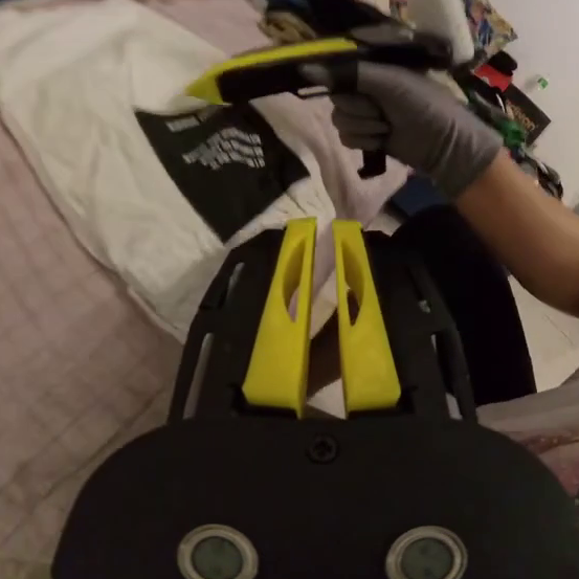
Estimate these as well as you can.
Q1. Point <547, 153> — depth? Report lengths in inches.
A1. Looks like 68.6 inches.

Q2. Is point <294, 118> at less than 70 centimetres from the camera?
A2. yes

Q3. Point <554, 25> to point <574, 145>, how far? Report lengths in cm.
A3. My estimate is 107.0 centimetres.

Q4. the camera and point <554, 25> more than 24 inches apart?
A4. yes

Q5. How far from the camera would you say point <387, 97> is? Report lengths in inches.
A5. I'd say 6.5 inches.

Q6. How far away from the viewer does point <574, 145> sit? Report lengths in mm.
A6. 1566 millimetres from the camera.

